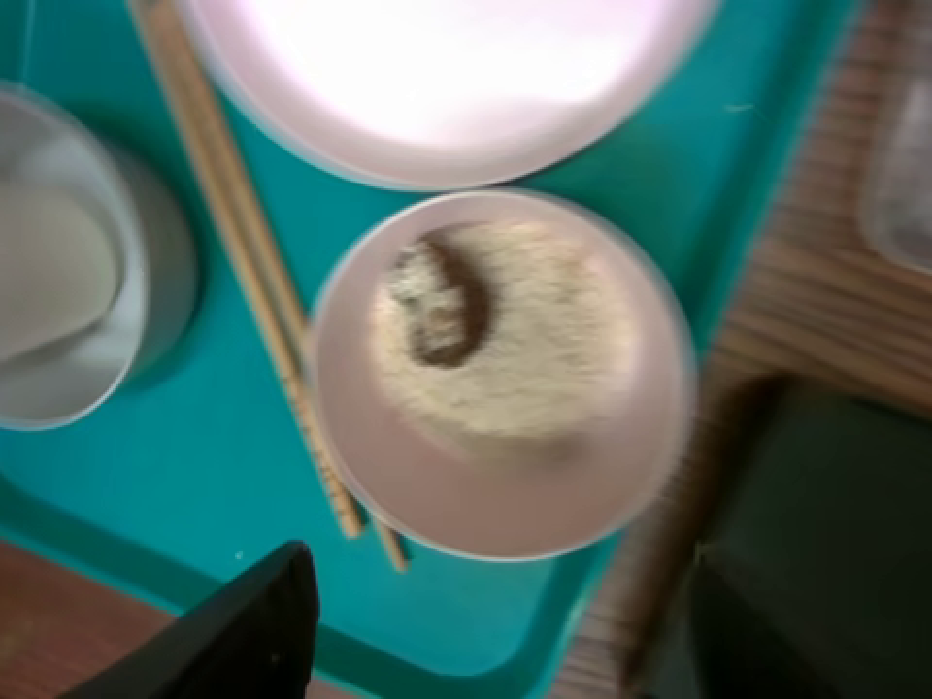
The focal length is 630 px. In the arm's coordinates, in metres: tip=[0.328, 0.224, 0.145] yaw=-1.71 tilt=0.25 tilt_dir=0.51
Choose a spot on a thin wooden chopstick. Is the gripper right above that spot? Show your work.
Thin wooden chopstick: pixel (243, 230)
Where the gripper would land: (559, 360)
Offset right in the picture ≈ -0.125 m
Offset up in the picture ≈ 0.044 m
Picture right, in the arm's axes = (cos(yaw), sin(yaw)) = (cos(-1.71), sin(-1.71)) = (-0.139, -0.990)
Picture up, in the arm's axes = (-sin(yaw), cos(yaw)) = (0.990, -0.139)
Move = offset right * picture right + offset up * picture up = -0.125 * (-0.139, -0.990) + 0.044 * (0.990, -0.139) = (0.061, 0.118) m
Target = tip + move = (0.328, 0.224) + (0.061, 0.118) = (0.389, 0.342) m
Length of the move = sqrt(0.061^2 + 0.118^2) = 0.133 m
Lined up (within 0.02 m)? 0.133 >= 0.02, so no
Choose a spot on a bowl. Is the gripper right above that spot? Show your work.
Bowl: pixel (486, 513)
Where the gripper would land: (559, 360)
Offset right in the picture ≈ -0.024 m
Offset up in the picture ≈ -0.054 m
Picture right, in the arm's axes = (cos(yaw), sin(yaw)) = (cos(-1.71), sin(-1.71)) = (-0.139, -0.990)
Picture up, in the arm's axes = (-sin(yaw), cos(yaw)) = (0.990, -0.139)
Move = offset right * picture right + offset up * picture up = -0.024 * (-0.139, -0.990) + (-0.054) * (0.990, -0.139) = (-0.050, 0.031) m
Target = tip + move = (0.328, 0.224) + (-0.050, 0.031) = (0.278, 0.255) m
Length of the move = sqrt((-0.050)^2 + 0.031^2) = 0.059 m
Lined up (within 0.02 m)? 0.059 >= 0.02, so no
